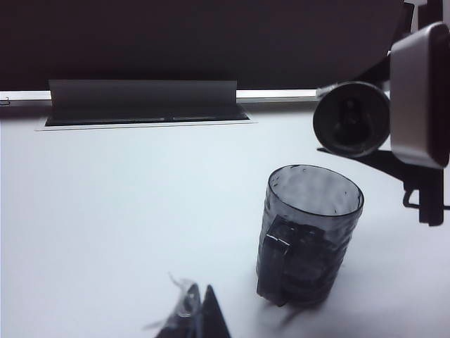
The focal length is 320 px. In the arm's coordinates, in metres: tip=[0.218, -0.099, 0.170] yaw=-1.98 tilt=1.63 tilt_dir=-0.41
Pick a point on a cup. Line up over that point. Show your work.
Cup: at (313, 204)
Spot straight below the gripper: below the picture
Offset right in the picture ~ 0.090 m
Offset up in the picture ~ 0.190 m
Picture right, in the arm's axes = (cos(yaw), sin(yaw)) = (cos(-1.98), sin(-1.98)) = (-0.398, -0.917)
Picture up, in the arm's axes = (-sin(yaw), cos(yaw)) = (0.917, -0.398)
Move = offset right * picture right + offset up * picture up = 0.090 * (-0.398, -0.917) + 0.190 * (0.917, -0.398) = (0.138, -0.158) m
Goal = tip + move = (0.218, -0.099) + (0.138, -0.158) = (0.356, -0.257) m
Length of the move = sqrt(0.138**2 + (-0.158)**2) = 0.210 m
Lined up already (within 0.02 m)? 0.210 >= 0.02, so no
